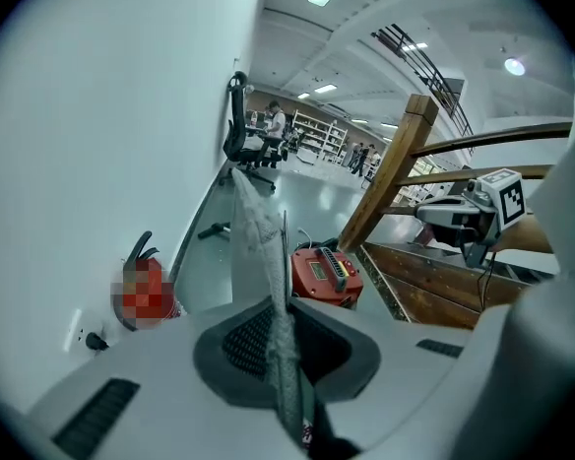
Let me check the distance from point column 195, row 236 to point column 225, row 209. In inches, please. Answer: Approximately 16.7 in.
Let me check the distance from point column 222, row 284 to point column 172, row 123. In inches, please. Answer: Approximately 30.4 in.
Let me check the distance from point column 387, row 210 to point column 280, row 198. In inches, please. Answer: Approximately 45.0 in.
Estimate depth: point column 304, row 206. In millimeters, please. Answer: Approximately 1762 mm.
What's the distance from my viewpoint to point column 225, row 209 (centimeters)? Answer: Approximately 123.9 cm.
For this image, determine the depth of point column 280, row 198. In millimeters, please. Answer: Approximately 1726 mm.
